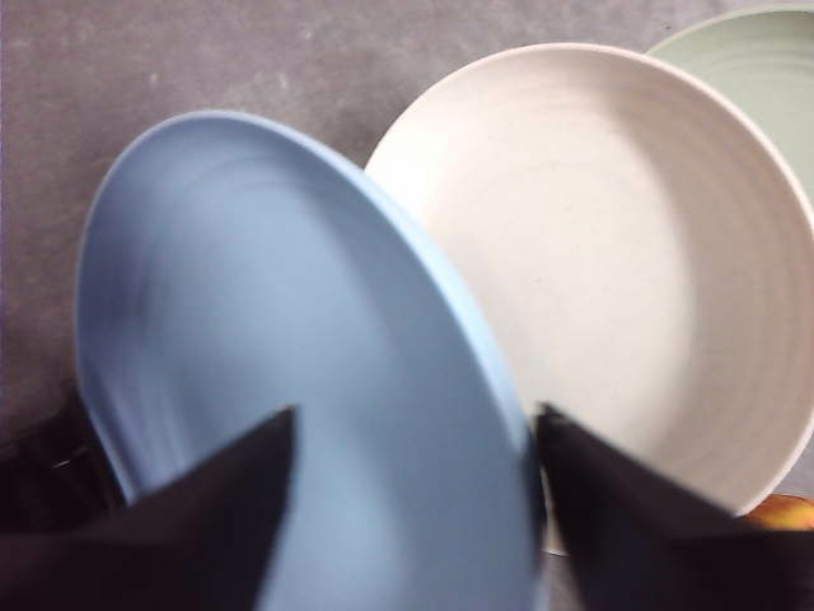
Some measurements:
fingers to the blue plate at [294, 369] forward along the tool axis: 5 centimeters
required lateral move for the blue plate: left
